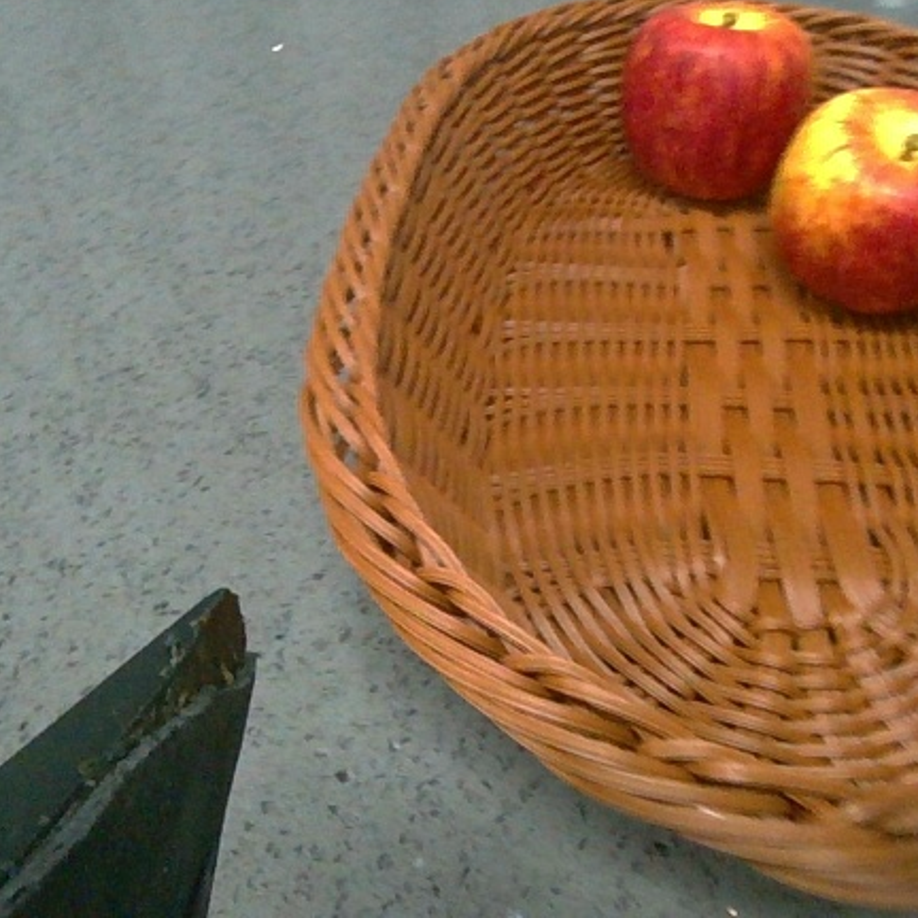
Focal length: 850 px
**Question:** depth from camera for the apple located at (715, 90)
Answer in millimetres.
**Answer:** About 290 mm from the camera.

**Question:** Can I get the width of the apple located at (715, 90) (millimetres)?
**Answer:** That'd be about 66 mm.

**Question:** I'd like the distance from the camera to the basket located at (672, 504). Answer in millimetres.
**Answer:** I'd estimate 231 mm.

